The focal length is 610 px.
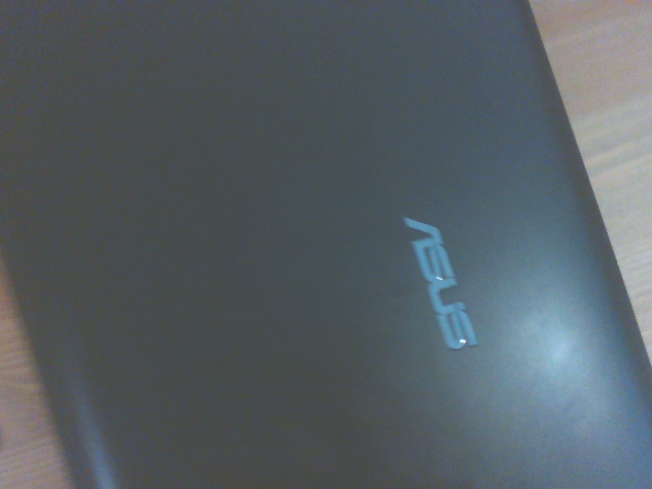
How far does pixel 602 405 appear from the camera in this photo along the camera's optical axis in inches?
8.84

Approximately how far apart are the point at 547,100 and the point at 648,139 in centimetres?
4.7

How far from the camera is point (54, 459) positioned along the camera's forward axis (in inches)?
9.39

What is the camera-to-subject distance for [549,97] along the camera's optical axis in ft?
0.77

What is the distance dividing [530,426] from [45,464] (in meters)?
0.18

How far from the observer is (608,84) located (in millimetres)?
249

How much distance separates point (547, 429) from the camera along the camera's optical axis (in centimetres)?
22.4

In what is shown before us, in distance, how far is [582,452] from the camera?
8.75 inches

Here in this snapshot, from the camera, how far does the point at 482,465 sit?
0.22m

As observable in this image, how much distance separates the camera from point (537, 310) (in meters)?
0.23

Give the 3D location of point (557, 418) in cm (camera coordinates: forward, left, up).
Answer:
(22.4, -8.5, -6.0)

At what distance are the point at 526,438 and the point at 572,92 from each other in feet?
0.45

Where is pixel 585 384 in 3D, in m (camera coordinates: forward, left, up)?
(0.225, -0.095, -0.048)

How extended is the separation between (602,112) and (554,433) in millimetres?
127

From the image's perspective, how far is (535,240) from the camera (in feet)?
0.76

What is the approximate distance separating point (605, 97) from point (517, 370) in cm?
11.5

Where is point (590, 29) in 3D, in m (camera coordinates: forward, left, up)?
(0.251, -0.108, 0.090)
